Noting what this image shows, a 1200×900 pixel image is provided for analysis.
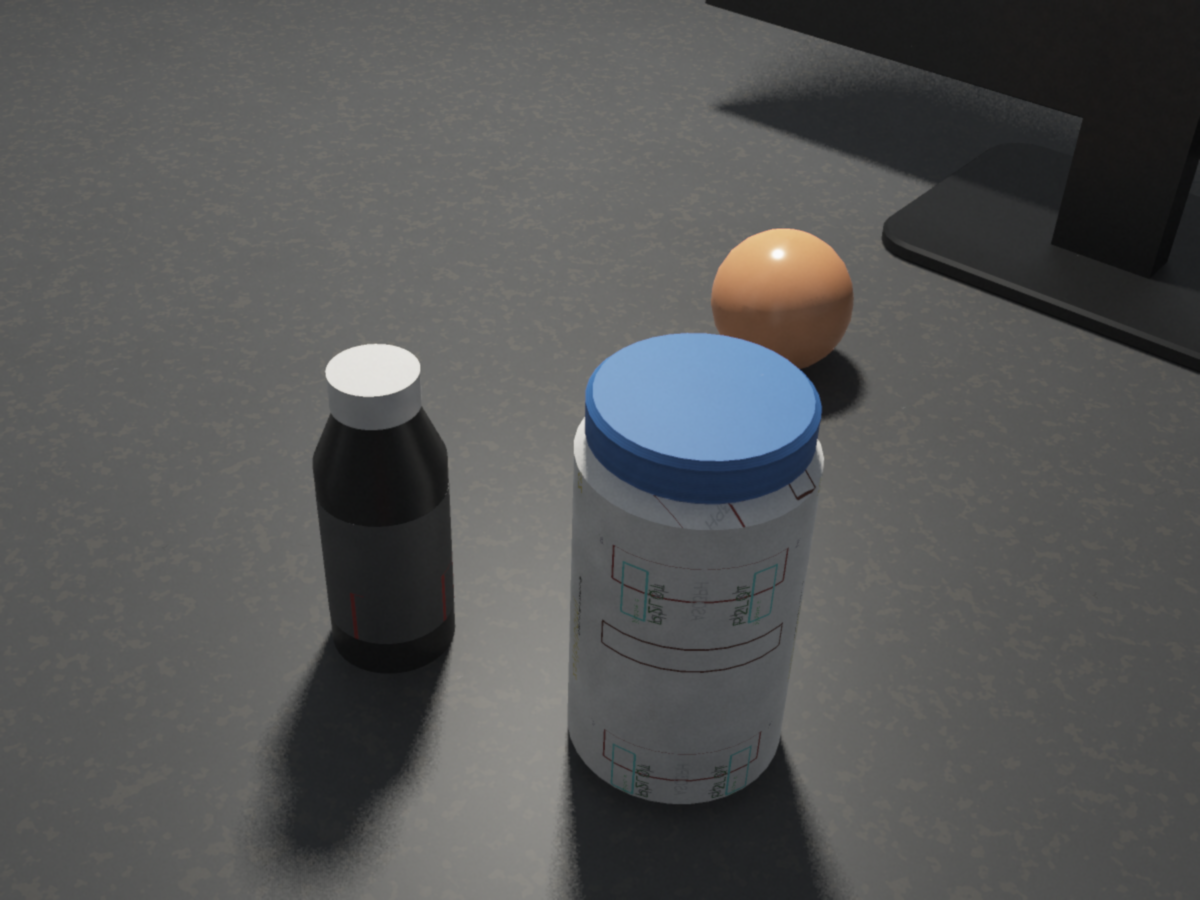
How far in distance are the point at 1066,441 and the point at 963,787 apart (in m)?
0.21

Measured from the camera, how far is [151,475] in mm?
583

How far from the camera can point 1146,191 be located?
70.1cm

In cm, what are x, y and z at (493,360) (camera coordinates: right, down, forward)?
(-5.1, -4.3, 66.0)

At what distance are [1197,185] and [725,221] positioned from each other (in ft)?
0.97

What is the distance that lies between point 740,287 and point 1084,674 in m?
0.23

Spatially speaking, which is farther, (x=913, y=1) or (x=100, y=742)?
(x=913, y=1)

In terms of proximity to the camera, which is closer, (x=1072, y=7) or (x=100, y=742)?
(x=100, y=742)

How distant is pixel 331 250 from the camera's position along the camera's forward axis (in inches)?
29.12

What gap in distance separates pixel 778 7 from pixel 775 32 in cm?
20.1

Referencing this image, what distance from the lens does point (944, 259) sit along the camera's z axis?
0.73 m

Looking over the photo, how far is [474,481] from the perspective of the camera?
58.6cm

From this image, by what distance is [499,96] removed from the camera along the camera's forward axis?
2.981ft

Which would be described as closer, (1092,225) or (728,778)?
(728,778)

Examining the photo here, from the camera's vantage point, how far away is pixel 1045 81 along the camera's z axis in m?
0.74

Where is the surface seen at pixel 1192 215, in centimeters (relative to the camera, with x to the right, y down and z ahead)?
(33.3, -13.2, 78.1)

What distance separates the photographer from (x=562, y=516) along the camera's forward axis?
0.57 meters
